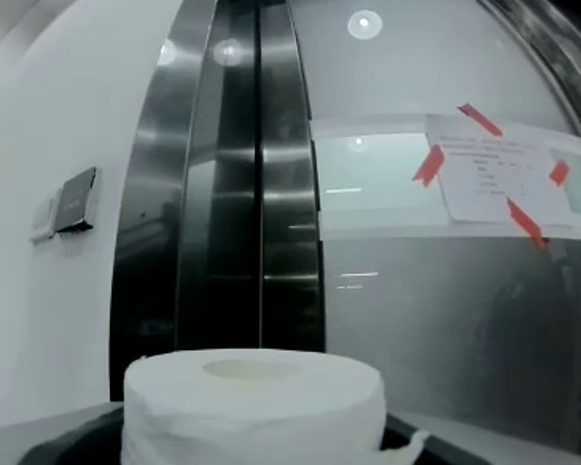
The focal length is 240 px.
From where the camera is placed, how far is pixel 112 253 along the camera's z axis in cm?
24.4

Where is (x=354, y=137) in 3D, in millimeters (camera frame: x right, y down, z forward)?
(118, -177, 451)

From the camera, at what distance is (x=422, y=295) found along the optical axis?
34.4cm

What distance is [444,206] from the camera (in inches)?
15.14

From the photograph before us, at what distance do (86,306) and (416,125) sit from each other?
2.008 ft

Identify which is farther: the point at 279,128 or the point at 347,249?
the point at 279,128

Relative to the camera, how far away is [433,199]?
0.391 metres

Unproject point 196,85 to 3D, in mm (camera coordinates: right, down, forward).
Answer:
(-94, -163, 238)

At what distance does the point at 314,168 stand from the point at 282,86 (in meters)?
0.219

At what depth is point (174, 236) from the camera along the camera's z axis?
7.13 inches

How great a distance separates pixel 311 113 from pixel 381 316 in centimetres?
39.7

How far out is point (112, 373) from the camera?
14.8 cm

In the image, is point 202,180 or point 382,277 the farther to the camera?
point 382,277

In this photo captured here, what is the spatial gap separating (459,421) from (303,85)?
67.6 cm

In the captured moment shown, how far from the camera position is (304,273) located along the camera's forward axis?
37.1 centimetres

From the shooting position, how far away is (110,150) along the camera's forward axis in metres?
0.310

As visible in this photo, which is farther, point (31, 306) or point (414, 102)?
point (414, 102)
